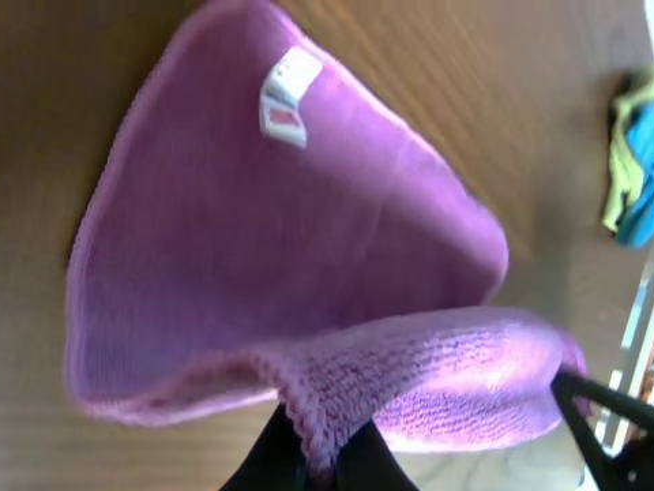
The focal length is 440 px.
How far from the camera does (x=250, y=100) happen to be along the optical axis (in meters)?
0.17

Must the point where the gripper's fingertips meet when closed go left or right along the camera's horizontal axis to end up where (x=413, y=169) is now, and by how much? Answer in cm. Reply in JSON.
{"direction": "right", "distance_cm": 5.2}

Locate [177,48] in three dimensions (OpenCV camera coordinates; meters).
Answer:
(-0.052, -0.068, 0.151)

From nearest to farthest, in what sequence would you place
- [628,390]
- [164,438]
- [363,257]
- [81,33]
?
[81,33] → [164,438] → [363,257] → [628,390]

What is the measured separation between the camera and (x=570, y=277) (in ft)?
1.75

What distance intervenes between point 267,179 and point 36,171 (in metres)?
0.08

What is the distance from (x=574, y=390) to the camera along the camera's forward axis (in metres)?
0.28

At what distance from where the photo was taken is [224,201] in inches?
6.83

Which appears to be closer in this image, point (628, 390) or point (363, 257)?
point (363, 257)

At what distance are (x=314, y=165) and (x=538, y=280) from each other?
34.8cm

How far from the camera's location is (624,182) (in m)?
0.55

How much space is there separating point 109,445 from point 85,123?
119 mm

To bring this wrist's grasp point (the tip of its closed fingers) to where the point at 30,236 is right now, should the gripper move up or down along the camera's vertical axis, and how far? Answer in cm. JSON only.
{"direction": "up", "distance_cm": 3.7}

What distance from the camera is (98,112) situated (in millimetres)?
139

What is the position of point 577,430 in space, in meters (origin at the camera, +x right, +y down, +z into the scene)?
(0.158, 0.117, 0.281)

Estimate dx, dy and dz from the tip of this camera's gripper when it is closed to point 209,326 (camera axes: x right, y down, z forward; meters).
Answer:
(-0.045, -0.001, 0.085)

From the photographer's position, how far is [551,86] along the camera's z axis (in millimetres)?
379

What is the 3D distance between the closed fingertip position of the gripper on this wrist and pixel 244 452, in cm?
14.4

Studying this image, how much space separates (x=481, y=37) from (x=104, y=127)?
0.24 m

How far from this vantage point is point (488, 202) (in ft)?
1.12

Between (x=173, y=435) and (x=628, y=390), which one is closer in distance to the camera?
(x=173, y=435)

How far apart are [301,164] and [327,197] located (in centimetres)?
2.3

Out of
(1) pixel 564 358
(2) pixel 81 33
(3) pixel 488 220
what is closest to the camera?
(2) pixel 81 33

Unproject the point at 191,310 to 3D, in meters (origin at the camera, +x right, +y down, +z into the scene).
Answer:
(-0.053, 0.025, 0.173)

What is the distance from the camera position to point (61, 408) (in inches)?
5.92

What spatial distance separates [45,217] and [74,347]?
45mm

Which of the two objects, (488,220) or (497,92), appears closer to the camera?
(497,92)
